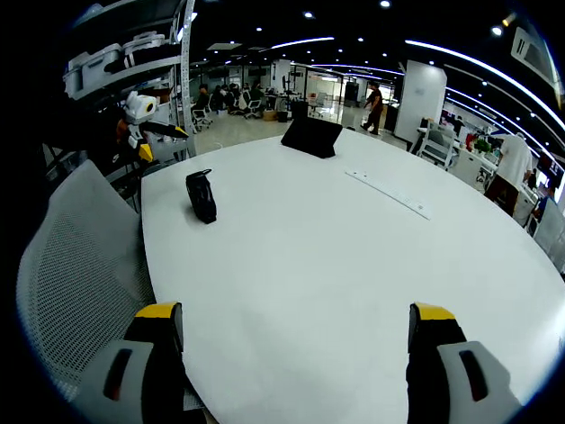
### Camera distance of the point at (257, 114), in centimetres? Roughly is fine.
470 cm.

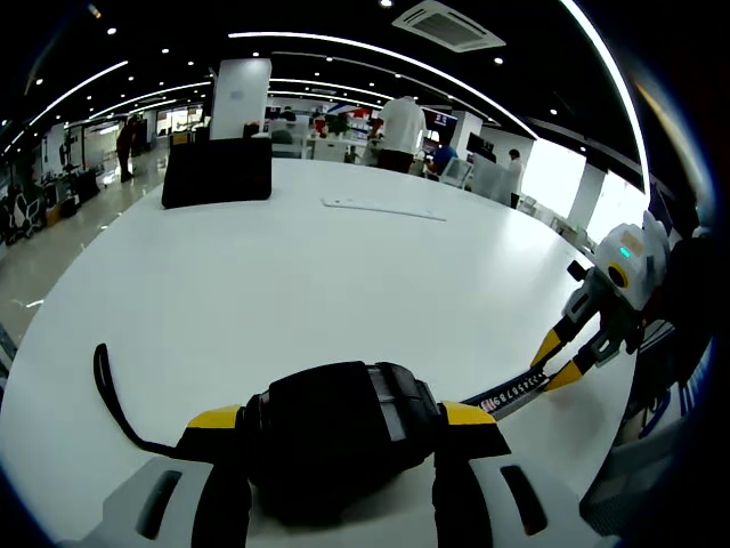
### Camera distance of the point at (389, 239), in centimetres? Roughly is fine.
36 cm.

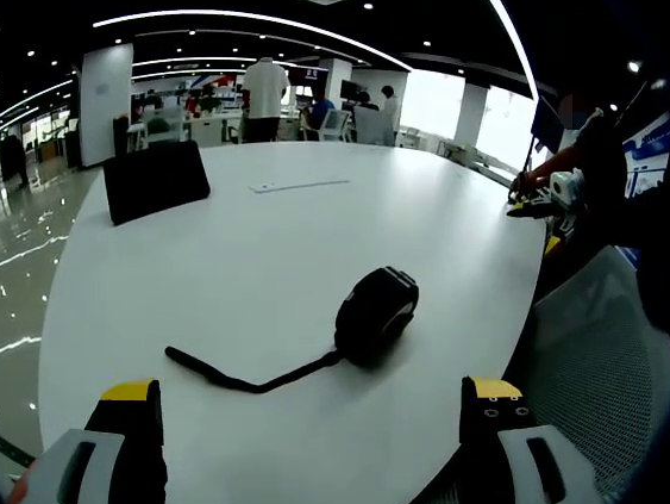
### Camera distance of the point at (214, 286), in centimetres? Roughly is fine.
29 cm.

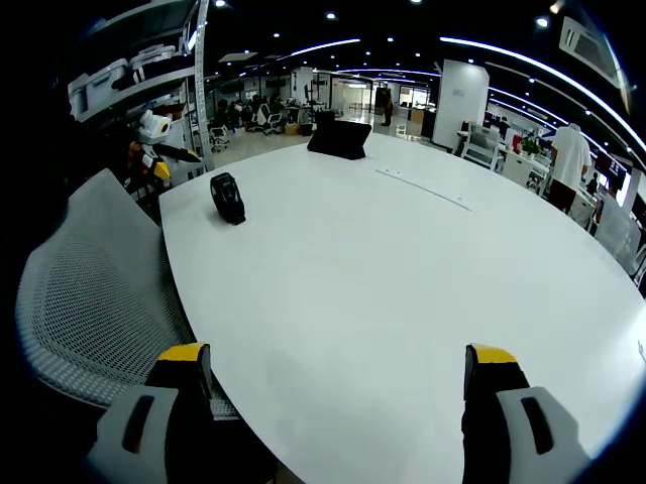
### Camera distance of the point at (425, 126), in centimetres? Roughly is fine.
442 cm.

